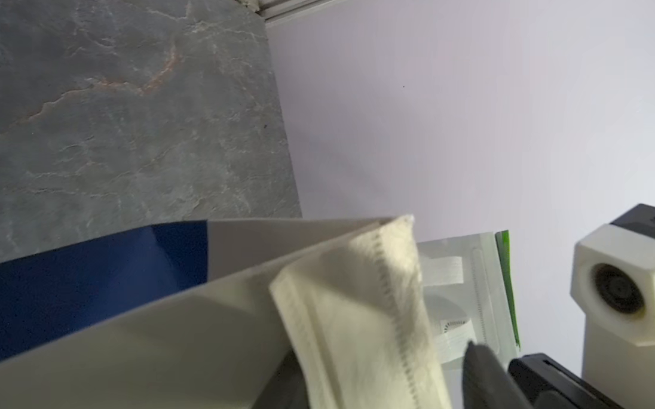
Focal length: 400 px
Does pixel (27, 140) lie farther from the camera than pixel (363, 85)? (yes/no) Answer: no
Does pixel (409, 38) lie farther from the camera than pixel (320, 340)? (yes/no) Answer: yes
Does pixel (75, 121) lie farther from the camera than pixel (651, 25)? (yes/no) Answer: no
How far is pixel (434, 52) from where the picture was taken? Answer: That's 59.6 centimetres.
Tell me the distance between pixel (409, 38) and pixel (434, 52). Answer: 4.5 centimetres
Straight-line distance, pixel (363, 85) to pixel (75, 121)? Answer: Just about 42.4 centimetres.
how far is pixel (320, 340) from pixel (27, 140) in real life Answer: Around 29.4 centimetres, point to point.
